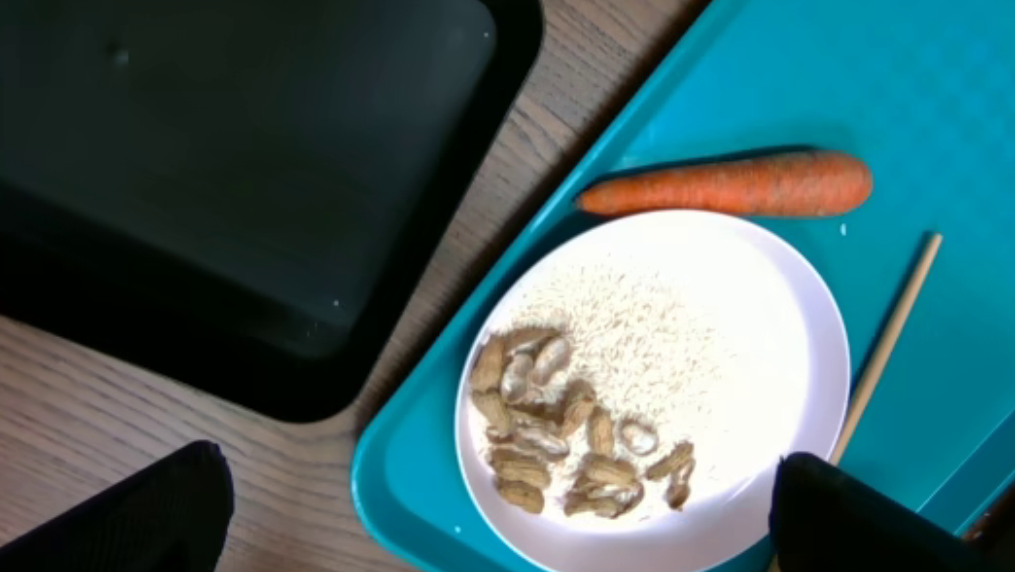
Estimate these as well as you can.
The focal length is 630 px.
**Could you tell me how long the carrot near 805,183 is in the real world?**
12.0 centimeters.

**How wide must the gripper open to fit around the carrot near 805,183?**
2.1 centimeters.

**What distance separates the teal tray near 905,43 from the camera?**
27.9 centimeters.

**Measure the teal tray near 905,43 to the black tray near 197,92, straight line.**
30.0 centimeters.

